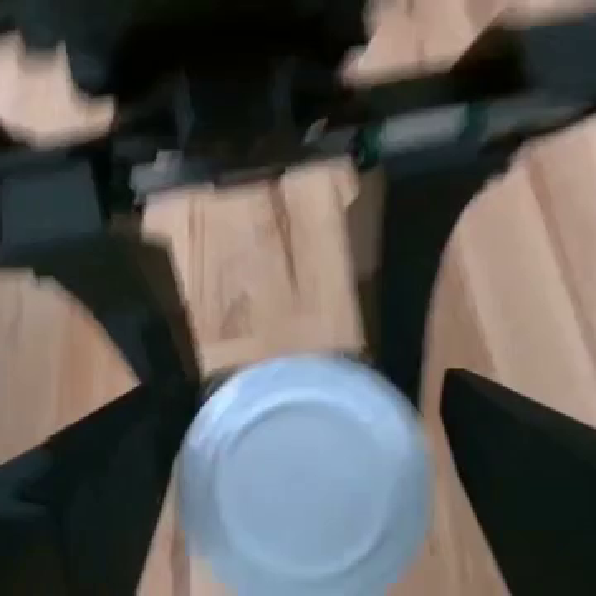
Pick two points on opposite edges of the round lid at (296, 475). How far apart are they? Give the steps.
Actual size: about 4.3 cm
Edge pixels: (179, 475), (431, 475)
Apparent size = 431 - 179 = 252 px
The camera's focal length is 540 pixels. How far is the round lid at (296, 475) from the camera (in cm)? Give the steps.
Distance from the camera = focal length * actual size / apparent size = 540 * 4.3 / 252 = 9.2 cm
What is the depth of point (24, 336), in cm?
36.5
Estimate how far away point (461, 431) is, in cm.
9.8
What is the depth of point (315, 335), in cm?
32.1
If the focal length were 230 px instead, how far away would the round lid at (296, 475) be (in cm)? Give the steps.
Distance from the camera = focal length * actual size / apparent size = 230 * 4.3 / 252 = 3.9 cm
